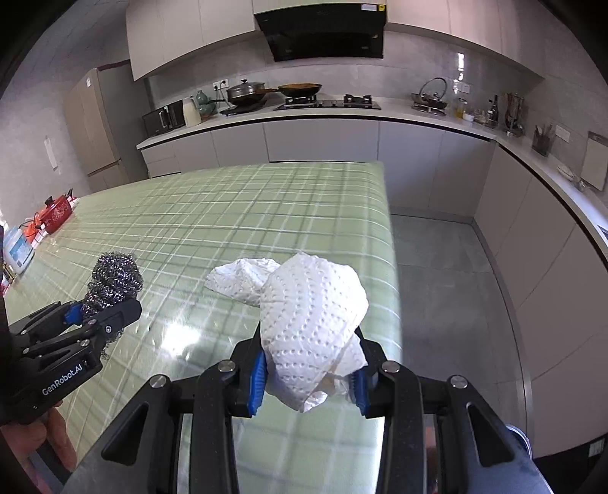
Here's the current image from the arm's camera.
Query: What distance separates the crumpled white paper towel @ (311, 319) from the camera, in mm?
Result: 86 mm
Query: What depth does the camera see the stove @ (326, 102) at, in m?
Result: 1.382 m
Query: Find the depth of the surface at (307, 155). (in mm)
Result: 1495 mm
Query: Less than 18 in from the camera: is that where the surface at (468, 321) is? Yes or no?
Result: no
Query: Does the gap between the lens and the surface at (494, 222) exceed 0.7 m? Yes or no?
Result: yes
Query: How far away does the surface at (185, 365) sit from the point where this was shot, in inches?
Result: 7.2 in
